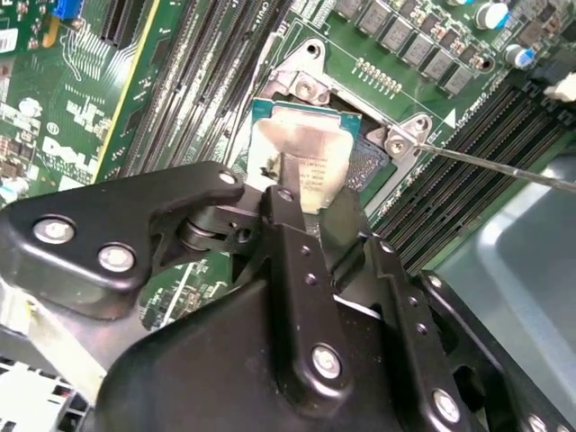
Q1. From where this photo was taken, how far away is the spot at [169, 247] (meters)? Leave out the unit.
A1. 0.102

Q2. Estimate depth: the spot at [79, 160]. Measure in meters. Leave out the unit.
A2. 0.168

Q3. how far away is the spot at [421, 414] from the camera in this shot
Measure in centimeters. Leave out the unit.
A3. 6.3

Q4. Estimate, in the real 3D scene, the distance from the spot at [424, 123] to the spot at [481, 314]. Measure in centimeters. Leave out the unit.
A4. 9.0

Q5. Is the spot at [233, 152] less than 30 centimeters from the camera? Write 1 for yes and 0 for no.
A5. 1

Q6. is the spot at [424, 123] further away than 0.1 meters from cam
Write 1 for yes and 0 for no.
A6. 1

